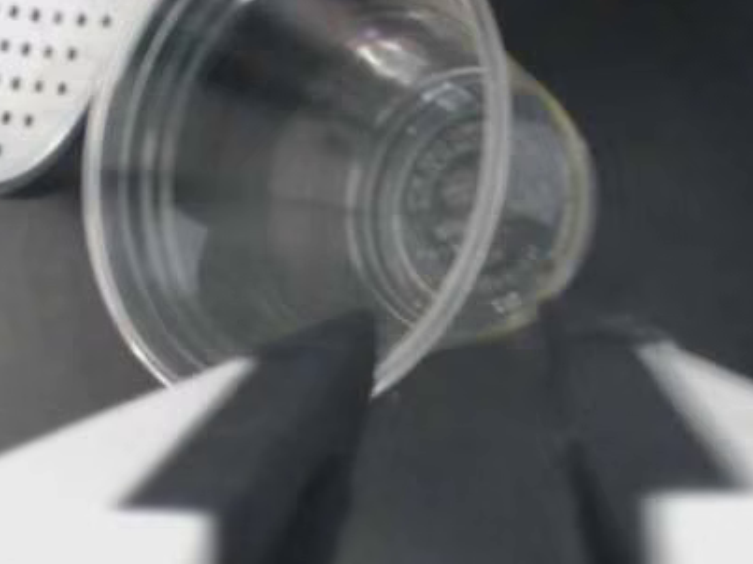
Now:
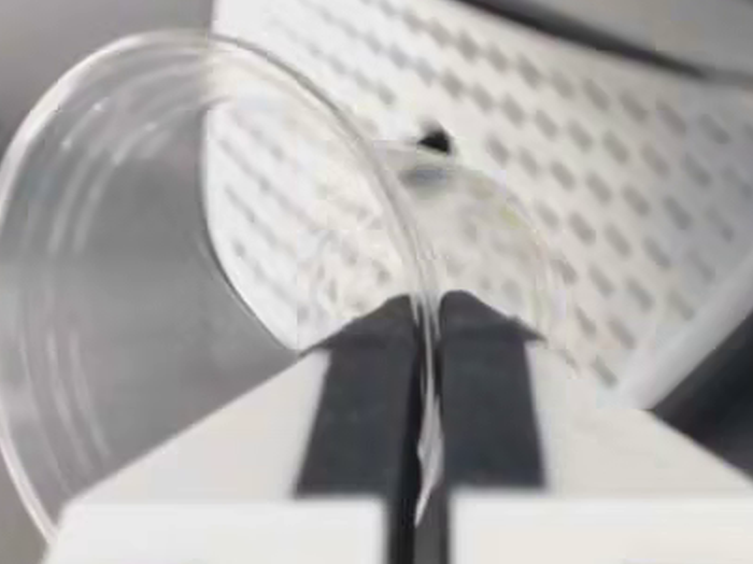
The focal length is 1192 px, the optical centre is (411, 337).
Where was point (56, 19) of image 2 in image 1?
out of view
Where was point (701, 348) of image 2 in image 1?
[119, 44]
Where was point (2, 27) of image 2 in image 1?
out of view
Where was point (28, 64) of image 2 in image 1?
out of view
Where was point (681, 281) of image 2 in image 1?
out of view
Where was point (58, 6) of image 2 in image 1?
out of view
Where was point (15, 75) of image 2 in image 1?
out of view
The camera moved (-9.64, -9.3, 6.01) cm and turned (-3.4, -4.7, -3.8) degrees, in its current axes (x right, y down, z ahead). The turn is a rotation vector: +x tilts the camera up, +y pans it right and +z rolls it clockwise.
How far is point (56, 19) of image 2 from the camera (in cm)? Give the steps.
Match in image 1: out of view, so can't triangulate
Depth by eye: about 40.6 cm
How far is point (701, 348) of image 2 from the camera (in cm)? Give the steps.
Match in image 1: (119, 44)
Lens distortion: small
Without the rotation = (119, 44) rotated by (3.4, 4.7, 3.8) degrees = (239, -42)
Shift in x = 239 - 701 = -462 px
Pixels from centre = 239 - 411 = -172 px
Depth = (focal length * move right - pixels from centre * move ahead) / shift = (1192 * (-9.64) - (-172) * 6.01) / (-462) = (-11490.88 - (-1033.72)) / (-462) = -10457.16 / (-462) = 22.6 cm
